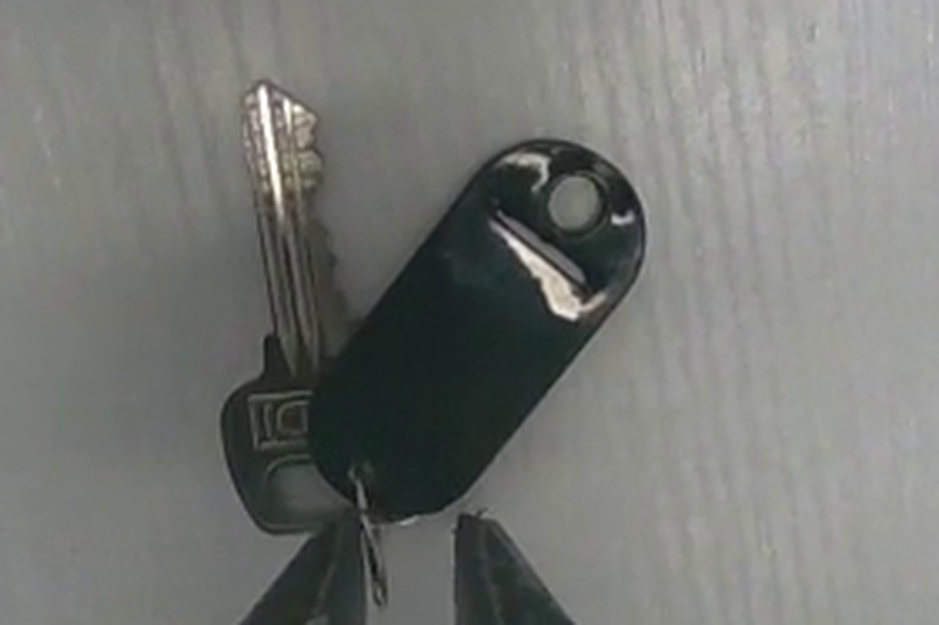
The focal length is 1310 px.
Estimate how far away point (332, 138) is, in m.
0.143
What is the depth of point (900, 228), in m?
0.145
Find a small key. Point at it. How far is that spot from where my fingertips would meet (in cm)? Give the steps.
Where the fingertips would meet: at (406, 549), depth ≈ 14.9 cm
Small key: at (275, 479), depth ≈ 15.3 cm
Ahead = object depth − fingertip depth = 15.3 − 14.9 = 0.4 cm
Right of the fingertips ≈ -1.5 cm
Down from the fingertips ≈ -0.8 cm
Total distance = √(ahead² + right² + down²) = √(0.4² + (-1.5)² + (-0.8)²) = 1.7 cm
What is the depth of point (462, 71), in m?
0.141
